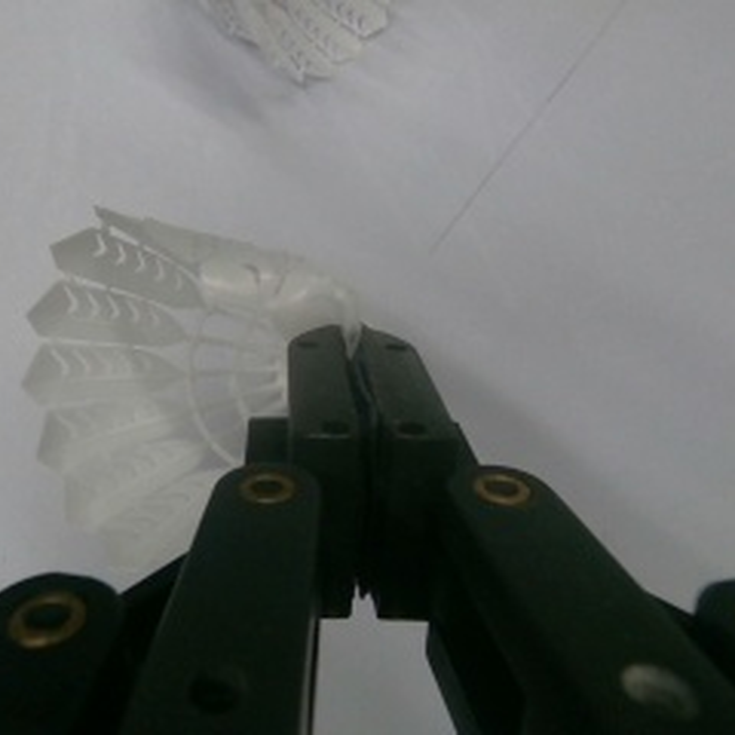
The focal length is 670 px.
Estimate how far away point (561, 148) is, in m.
0.189
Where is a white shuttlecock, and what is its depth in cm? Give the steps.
Position in the image: (173, 310)
Edge pixels: (58, 471), (244, 244)
Apparent span = √((244 - 58)² + (471 - 244)²) = 293 px
Actual span ≈ 7.3 cm
Depth = focal length × actual span / apparent span = 670 × 7.3 / 293 = 16.7 cm
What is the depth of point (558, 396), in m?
0.167
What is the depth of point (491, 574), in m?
0.062
